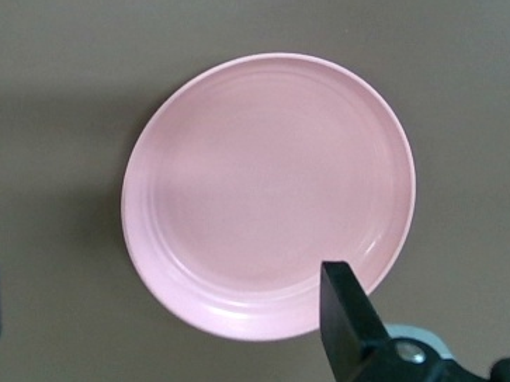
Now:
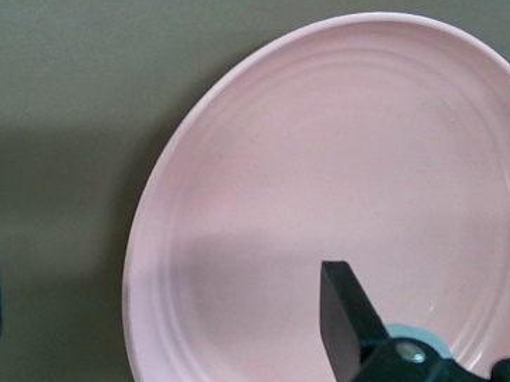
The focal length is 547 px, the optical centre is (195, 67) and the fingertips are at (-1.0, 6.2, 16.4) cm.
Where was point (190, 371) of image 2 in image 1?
[166, 255]
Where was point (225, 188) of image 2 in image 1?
[189, 148]
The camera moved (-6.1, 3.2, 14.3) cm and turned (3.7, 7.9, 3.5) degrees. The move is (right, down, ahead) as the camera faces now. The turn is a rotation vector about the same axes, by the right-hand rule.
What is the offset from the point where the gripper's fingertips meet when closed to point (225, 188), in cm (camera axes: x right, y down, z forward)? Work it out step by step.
In image 1: (189, 148)
Lens distortion: small
Without the rotation = (189, 148) rotated by (-3.7, -7.9, -3.5) degrees = (119, 188)
Disparity in x = 119 - 225 = -106 px
Pixels from centre = 119 - 195 = -76 px
Depth = (focal length * move right - pixels from centre * move ahead) / disparity = (547 * (-6.1) - (-76) * 14.3) / (-106) = (-3336.7 - (-1086.8)) / (-106) = -2249.9 / (-106) = 21.2 cm
Right of the camera = (x - centre x) * depth / focal length = (225 - 195) * 21.2 / 547 = 1.2 cm
Down from the camera = (y - centre y) * depth / focal length = (188 - 67) * 21.2 / 547 = 4.7 cm
Offset = (right, down, depth) - fingertips = (1.2, 4.7, 21.2) - (-1.0, 6.2, 16.4) = (2.2, -1.5, 4.8) cm
If I closed now, would that point be between the fingertips? no
